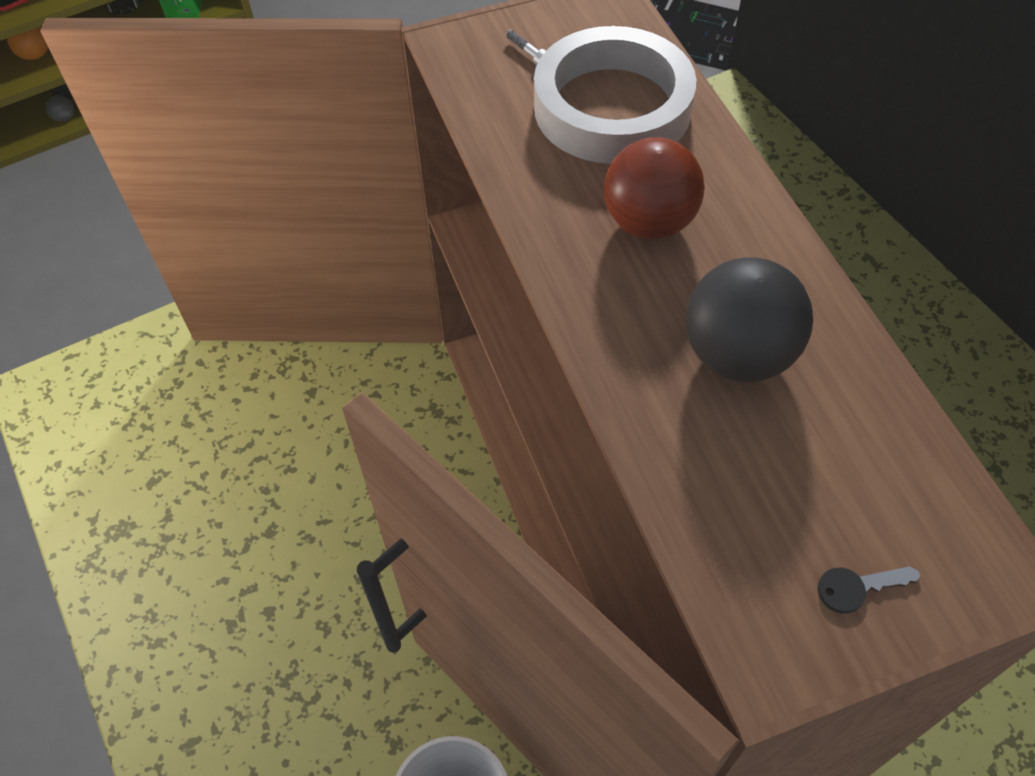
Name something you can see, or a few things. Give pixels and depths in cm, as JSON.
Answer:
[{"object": "key", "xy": [857, 586], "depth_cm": 46.0}, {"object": "ball", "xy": [749, 319], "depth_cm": 47.8}]

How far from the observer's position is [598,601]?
0.66 metres

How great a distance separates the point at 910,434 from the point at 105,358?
2.607ft

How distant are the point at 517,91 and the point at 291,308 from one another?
0.40m

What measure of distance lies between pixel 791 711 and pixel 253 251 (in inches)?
25.15

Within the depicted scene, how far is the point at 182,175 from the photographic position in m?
0.81

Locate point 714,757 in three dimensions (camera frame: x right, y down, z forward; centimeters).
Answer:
(8.4, 15.8, 42.3)

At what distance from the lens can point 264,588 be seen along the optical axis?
0.87m

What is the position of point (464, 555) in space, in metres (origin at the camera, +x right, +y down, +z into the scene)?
(-0.028, 0.089, 0.525)

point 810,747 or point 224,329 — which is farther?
point 224,329

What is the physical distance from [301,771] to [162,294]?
1.36m

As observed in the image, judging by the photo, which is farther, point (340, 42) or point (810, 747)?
point (340, 42)

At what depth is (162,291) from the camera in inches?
76.52

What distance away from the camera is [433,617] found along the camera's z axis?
0.70 meters

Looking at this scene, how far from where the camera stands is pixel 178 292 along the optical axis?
0.94 metres

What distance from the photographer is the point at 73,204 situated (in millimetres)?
2074

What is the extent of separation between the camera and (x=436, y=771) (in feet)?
2.38

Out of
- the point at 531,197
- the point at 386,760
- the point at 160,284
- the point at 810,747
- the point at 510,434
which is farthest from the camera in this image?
the point at 160,284
